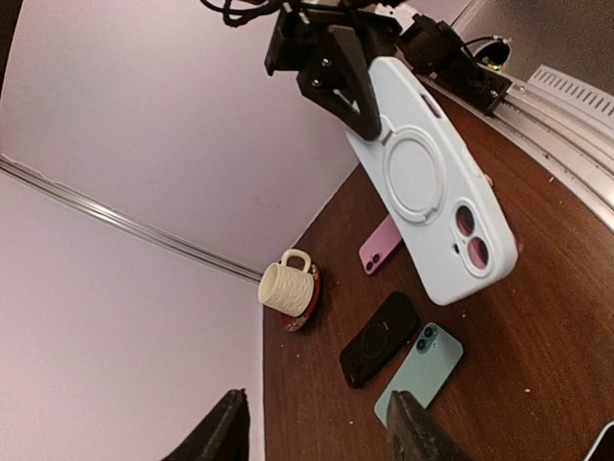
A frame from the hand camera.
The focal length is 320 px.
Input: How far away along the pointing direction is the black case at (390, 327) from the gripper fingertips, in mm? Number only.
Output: 277
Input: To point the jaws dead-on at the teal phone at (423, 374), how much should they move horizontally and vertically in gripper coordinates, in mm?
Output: right 125, then down 203
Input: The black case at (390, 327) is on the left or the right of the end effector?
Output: right
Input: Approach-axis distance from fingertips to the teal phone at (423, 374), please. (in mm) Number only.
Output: 191
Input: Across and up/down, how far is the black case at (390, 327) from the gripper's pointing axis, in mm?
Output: right 99, then down 197
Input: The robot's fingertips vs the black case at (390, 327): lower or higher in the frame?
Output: lower
